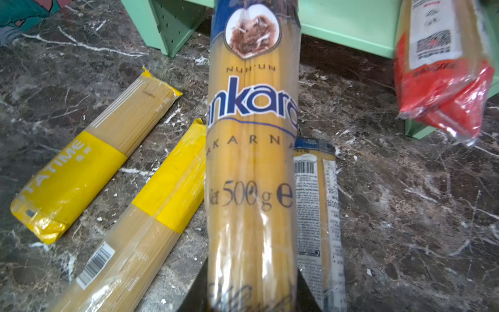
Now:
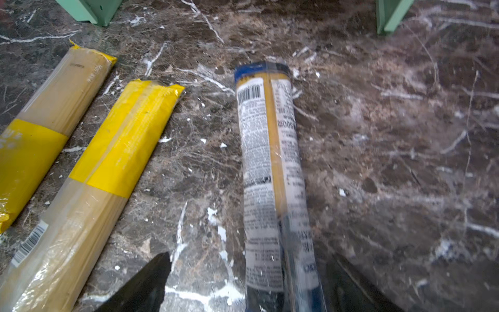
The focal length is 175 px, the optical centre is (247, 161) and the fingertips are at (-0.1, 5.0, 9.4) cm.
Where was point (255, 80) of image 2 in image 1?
[310, 155]
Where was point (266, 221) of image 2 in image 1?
[314, 292]
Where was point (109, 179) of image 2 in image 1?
[174, 217]
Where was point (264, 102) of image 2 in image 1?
[317, 179]
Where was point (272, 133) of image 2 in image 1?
[323, 210]
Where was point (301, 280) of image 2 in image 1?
out of view
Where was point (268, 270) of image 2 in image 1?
out of view
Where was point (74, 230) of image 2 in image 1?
[141, 262]
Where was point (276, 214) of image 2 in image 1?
[323, 287]
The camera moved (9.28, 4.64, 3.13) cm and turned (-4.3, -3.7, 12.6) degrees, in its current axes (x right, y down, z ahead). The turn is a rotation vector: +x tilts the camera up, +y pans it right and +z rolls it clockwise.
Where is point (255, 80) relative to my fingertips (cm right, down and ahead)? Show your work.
Match in image 1: (310, 155)
Lens distortion: small
Corrected for the turn = (310, 155) rotated by (4.3, 3.7, -12.6) degrees = (319, 126)
Parallax in x = 319 - 255 = 64 px
Pixels from centre = 319 - 247 = 72 px
Depth = (focal length * move right - pixels from centre * move ahead) / parallax = (175 * 9.28 - 72 * 3.13) / 64 = (1624 - 225.36) / 64 = 1398.64 / 64 = 21.9 cm
Right of the camera ≈ 1.1 cm
Down from the camera ≈ -9.5 cm
Offset = (right, down, depth) - fingertips = (1.1, -9.5, 21.9) - (-0.1, 5.0, 9.4) = (1.2, -14.5, 12.5) cm
Between the fingers? no
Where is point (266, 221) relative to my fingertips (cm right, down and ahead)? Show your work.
Match in image 1: (314, 292)
Lens distortion: small
Corrected for the turn = (314, 292) rotated by (4.3, 3.7, -12.6) degrees = (349, 258)
Parallax in x = 349 - 266 = 83 px
Pixels from centre = 349 - 247 = 102 px
Depth = (focal length * move right - pixels from centre * move ahead) / parallax = (175 * 9.28 - 102 * 3.13) / 83 = (1624 - 319.26) / 83 = 1304.74 / 83 = 15.7 cm
Right of the camera ≈ 1.7 cm
Down from the camera ≈ 5.1 cm
Offset = (right, down, depth) - fingertips = (1.7, 5.1, 15.7) - (-0.1, 5.0, 9.4) = (1.8, 0.1, 6.3) cm
Between the fingers? no
